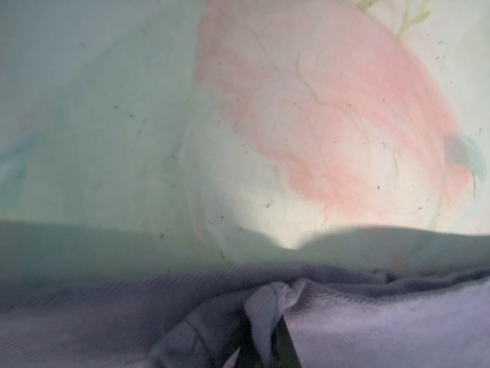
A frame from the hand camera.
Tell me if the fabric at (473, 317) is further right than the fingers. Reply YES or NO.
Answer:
YES.
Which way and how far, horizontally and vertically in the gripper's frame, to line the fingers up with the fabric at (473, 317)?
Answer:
Right by 149 mm, down by 50 mm.
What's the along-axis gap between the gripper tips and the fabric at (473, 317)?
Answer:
31 mm.
